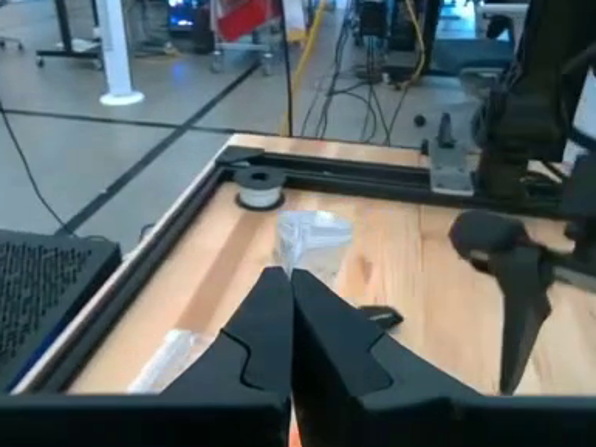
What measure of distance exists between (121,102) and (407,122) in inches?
76.31

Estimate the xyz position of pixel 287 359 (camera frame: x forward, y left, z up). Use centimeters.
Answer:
(6.8, 0.2, -1.8)

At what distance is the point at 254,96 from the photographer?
11.765 ft

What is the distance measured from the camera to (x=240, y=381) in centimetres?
6.0

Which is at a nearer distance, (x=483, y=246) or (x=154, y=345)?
(x=483, y=246)

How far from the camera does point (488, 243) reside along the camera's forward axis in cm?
32.9

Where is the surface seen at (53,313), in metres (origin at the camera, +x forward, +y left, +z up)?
(0.672, 0.344, -0.126)

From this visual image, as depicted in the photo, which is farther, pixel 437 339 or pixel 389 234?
pixel 389 234

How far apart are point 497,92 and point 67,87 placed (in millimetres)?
3817

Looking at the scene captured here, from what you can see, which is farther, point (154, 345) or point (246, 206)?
point (246, 206)

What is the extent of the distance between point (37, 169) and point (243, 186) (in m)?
2.25

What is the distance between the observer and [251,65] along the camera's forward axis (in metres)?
4.23

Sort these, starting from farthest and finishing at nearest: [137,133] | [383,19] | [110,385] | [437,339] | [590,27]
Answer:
[383,19] > [137,133] > [590,27] > [437,339] > [110,385]

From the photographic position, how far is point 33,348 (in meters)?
0.61

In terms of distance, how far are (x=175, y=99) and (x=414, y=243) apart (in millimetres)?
3195

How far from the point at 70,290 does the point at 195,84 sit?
3374 millimetres

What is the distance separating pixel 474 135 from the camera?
0.66 meters

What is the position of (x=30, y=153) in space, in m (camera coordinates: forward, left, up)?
(2.622, 1.488, 0.385)

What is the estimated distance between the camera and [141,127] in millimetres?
3015

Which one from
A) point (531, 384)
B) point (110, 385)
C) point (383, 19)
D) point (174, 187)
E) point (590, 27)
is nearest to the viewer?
point (110, 385)

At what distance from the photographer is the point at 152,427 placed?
0.03 metres

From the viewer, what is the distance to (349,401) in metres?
0.06

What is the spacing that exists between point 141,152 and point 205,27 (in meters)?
2.06
